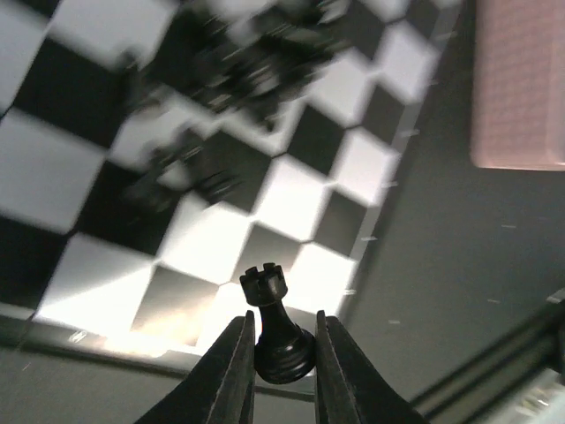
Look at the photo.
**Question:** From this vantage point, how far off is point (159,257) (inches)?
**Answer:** about 5.5 inches

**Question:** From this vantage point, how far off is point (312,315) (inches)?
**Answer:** about 6.9 inches

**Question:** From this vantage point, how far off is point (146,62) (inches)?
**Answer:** about 5.1 inches

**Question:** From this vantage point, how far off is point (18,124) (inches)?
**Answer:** about 4.5 inches

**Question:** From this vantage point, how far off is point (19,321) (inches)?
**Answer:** about 4.8 inches

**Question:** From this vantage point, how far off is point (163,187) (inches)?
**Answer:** about 5.4 inches

